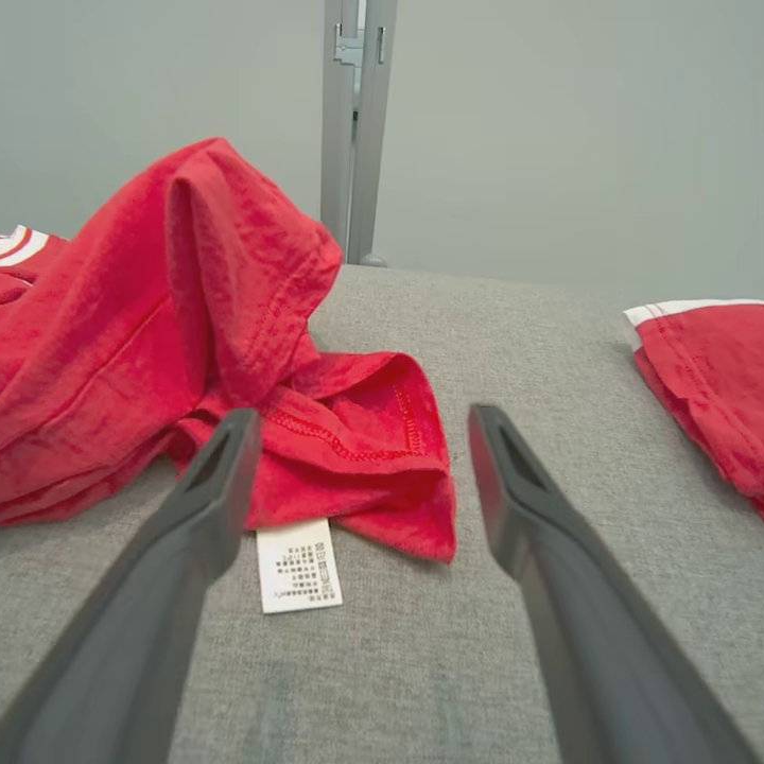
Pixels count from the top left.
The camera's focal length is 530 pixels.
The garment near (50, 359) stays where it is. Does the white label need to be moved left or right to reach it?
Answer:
left
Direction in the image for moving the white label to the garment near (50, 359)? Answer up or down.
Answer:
up
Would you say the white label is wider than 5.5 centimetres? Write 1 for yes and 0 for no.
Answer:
0
